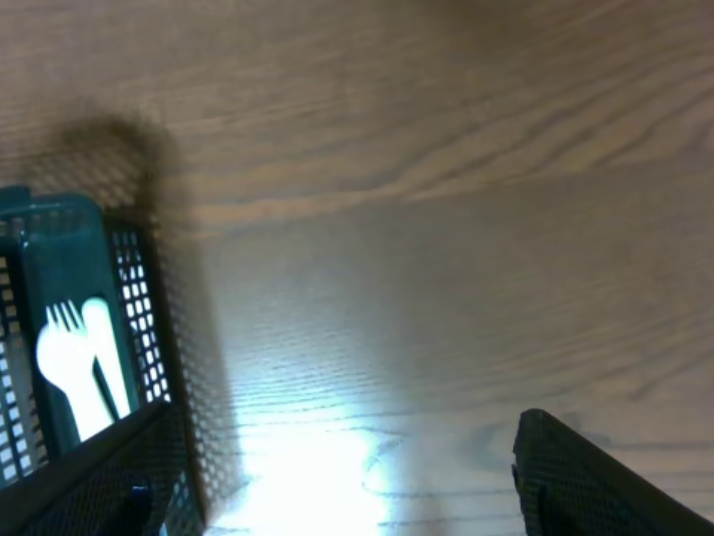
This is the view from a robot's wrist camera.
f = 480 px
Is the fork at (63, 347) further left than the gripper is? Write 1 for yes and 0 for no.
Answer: 1
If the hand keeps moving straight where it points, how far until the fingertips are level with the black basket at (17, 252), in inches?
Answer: 10.5 inches more.
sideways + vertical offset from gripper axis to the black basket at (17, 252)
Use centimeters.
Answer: You'd move 25.5 centimeters left and 7.3 centimeters down.
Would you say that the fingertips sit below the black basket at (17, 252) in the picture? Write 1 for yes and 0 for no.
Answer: 1.
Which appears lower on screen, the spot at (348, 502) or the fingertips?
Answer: The spot at (348, 502) is lower in the frame.
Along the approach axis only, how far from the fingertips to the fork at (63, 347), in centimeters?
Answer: Something like 23.8 centimeters.
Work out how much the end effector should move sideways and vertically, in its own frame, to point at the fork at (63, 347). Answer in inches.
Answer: Move the gripper 8.7 inches left and 5.5 inches down.
